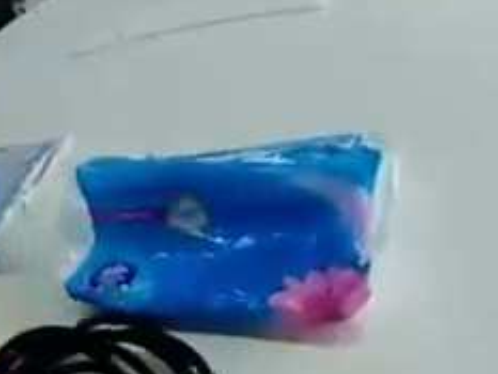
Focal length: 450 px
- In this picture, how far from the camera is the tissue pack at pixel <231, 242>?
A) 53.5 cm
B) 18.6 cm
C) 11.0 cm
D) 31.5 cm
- B
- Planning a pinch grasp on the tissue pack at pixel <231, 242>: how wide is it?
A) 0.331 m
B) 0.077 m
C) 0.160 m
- B
